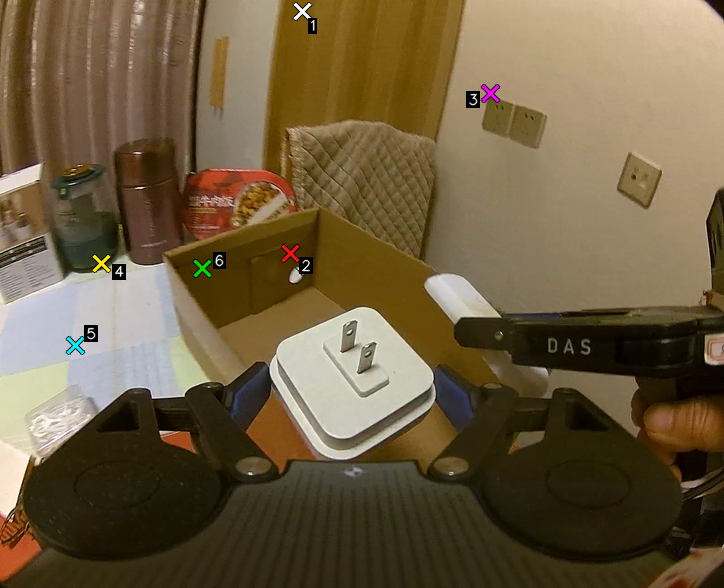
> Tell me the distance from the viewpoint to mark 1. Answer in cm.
49 centimetres
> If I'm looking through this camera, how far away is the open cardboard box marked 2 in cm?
44 centimetres
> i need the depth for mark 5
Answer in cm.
33 centimetres
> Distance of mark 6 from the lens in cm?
35 centimetres
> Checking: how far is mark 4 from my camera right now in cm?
46 centimetres
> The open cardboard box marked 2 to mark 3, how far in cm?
68 centimetres
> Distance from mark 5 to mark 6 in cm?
22 centimetres
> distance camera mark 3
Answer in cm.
70 centimetres
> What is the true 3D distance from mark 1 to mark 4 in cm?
59 centimetres
